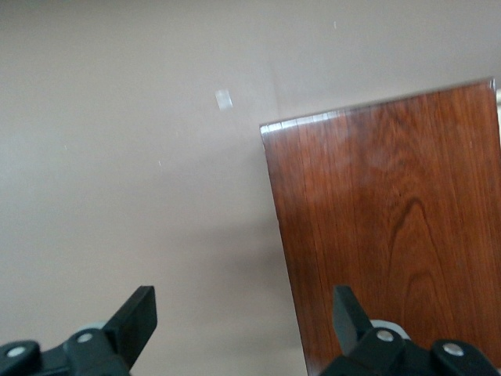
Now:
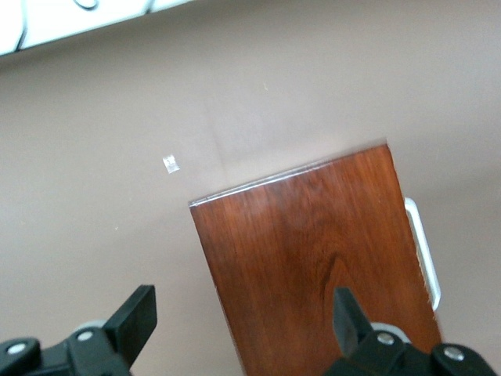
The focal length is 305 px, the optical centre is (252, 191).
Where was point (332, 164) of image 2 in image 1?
[425, 98]
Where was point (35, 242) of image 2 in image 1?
[77, 170]
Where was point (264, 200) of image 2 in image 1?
[343, 131]
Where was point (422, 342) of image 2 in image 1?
[493, 305]
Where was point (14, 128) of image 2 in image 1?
[63, 47]
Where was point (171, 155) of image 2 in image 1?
[226, 90]
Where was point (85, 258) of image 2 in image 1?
[126, 191]
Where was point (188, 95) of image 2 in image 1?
[249, 26]
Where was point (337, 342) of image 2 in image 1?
[400, 294]
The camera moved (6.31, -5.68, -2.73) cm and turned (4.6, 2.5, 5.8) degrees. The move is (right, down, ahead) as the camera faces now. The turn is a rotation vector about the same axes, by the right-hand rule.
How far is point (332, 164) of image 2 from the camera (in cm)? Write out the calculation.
Same point in image 1: (425, 98)
Lens distortion: small
Without the rotation = (425, 98) rotated by (-4.6, -2.5, -5.8) degrees = (396, 110)
Shift in x = 396 - 332 = 64 px
Pixels from centre = 396 - 252 = 144 px
Depth = (focal length · move right - pixels from centre · move ahead) / shift = (305 · 6.31 - 144 · (-2.73)) / 64 = (1924.55 - (-393.12)) / 64 = 2317.67 / 64 = 36.2 cm
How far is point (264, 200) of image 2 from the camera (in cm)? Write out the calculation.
Same point in image 1: (343, 131)
Lens distortion: small
Without the rotation = (343, 131) rotated by (-4.6, -2.5, -5.8) degrees = (322, 149)
Shift in x = 322 - 264 = 58 px
Pixels from centre = 322 - 252 = 70 px
Depth = (focal length · move right - pixels from centre · move ahead) / shift = (305 · 6.31 - 70 · (-2.73)) / 58 = (1924.55 - (-191.1)) / 58 = 2115.65 / 58 = 36.5 cm
